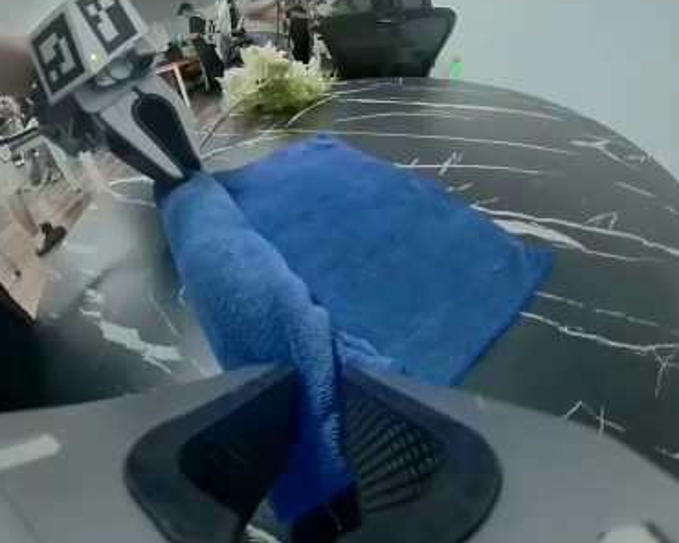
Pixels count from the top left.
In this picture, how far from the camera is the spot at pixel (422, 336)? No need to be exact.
Maybe 0.14 meters.
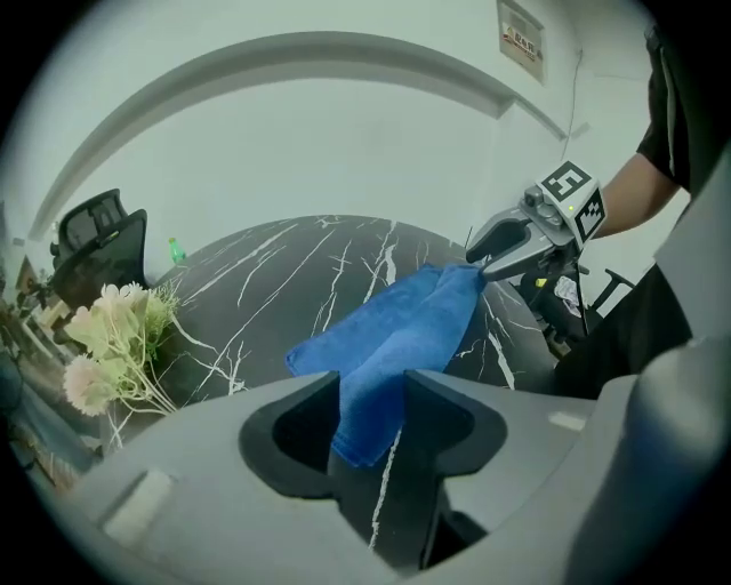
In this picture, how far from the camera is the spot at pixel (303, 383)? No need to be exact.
Maybe 0.08 meters.
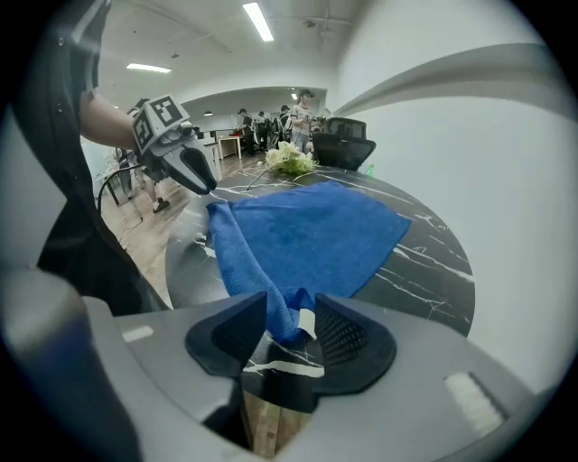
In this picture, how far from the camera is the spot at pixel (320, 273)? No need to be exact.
Maybe 0.18 meters.
